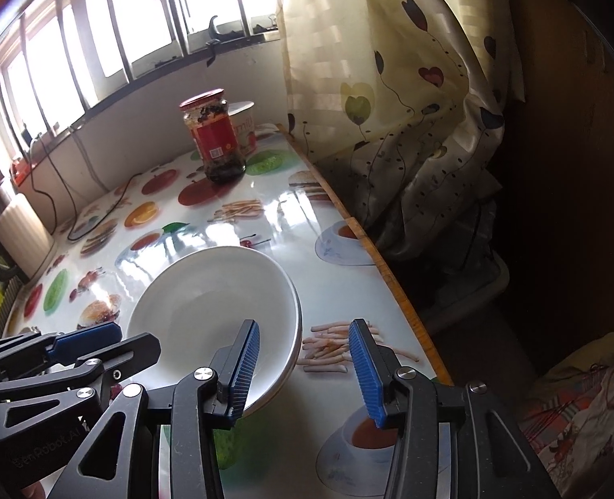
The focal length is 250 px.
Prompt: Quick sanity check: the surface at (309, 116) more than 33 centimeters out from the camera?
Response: Yep

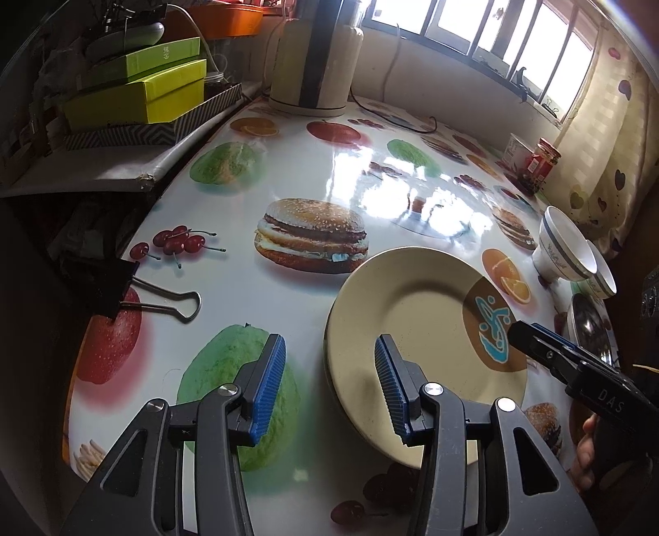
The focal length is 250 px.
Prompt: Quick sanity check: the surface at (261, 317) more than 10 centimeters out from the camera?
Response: Yep

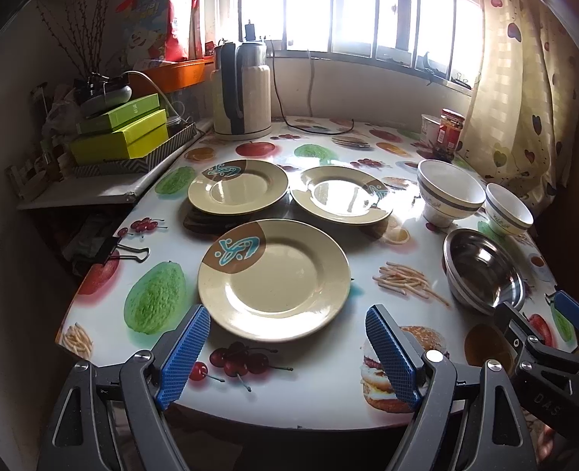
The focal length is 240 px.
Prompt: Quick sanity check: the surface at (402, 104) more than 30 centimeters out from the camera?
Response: Yep

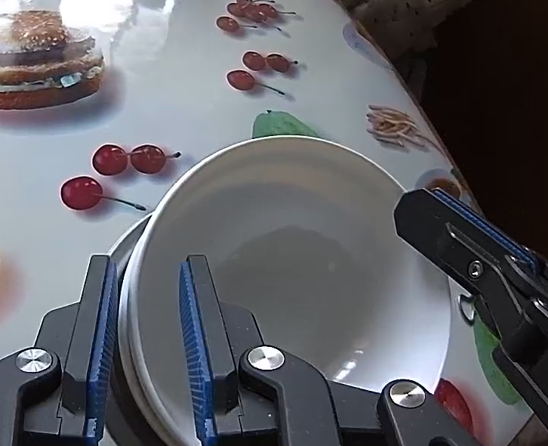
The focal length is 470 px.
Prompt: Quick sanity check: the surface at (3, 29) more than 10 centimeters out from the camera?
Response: Yep

